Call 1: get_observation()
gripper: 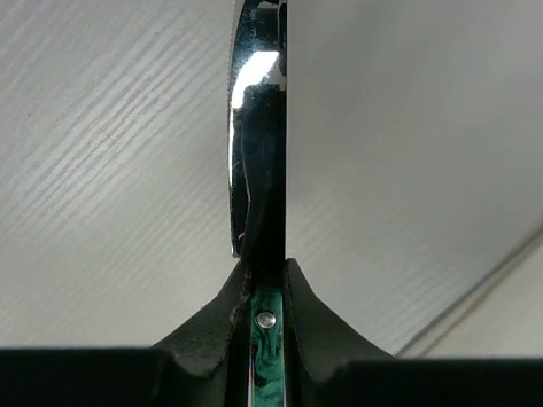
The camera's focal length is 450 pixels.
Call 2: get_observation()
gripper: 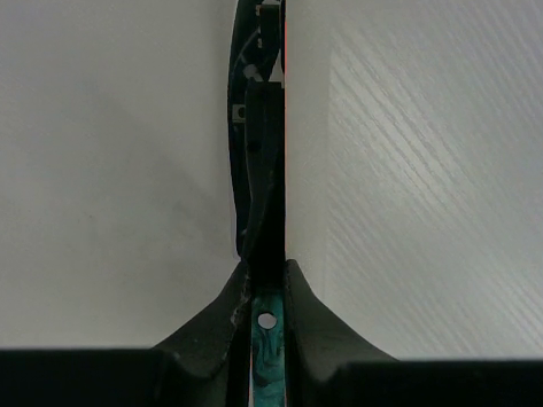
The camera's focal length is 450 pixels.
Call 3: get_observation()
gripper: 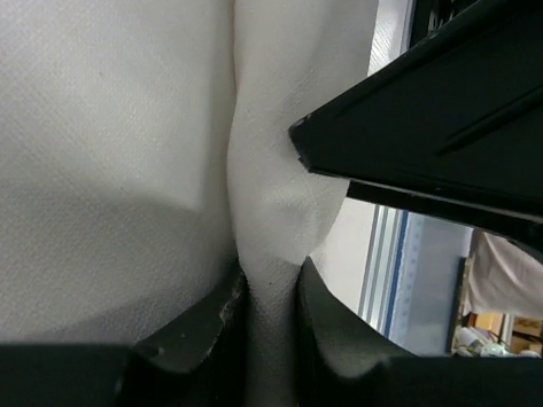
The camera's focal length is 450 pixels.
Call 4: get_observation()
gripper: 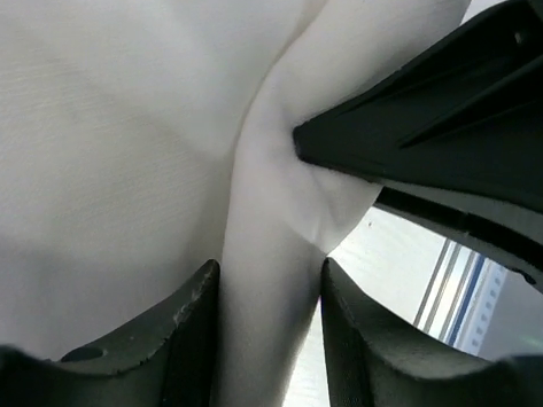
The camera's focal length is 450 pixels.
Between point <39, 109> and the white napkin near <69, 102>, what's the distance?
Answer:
About 0.7 cm
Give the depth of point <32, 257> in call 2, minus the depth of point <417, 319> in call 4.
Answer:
-13.0 cm
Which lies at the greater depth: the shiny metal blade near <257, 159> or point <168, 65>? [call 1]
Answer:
Point <168, 65>
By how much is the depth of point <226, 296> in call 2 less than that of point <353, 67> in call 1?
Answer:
6.4 cm
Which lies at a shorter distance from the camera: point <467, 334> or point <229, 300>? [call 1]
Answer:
Point <229, 300>
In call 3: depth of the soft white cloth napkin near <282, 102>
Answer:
About 12.3 cm
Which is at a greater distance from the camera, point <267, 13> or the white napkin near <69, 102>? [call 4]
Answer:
Point <267, 13>
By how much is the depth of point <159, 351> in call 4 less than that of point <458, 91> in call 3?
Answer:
2.8 cm
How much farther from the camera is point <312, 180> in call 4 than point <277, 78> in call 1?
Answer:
2.7 cm
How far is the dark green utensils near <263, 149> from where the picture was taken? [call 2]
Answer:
About 13.9 cm
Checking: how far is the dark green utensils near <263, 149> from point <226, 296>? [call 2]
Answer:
About 5.0 cm
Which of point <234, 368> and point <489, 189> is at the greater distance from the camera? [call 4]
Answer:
Point <234, 368>
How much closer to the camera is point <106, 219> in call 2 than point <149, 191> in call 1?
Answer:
2.7 cm
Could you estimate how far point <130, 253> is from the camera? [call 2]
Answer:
About 16.2 cm
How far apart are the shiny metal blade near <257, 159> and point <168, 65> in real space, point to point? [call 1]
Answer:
About 6.5 cm
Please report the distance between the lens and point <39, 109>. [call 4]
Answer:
About 10.8 cm
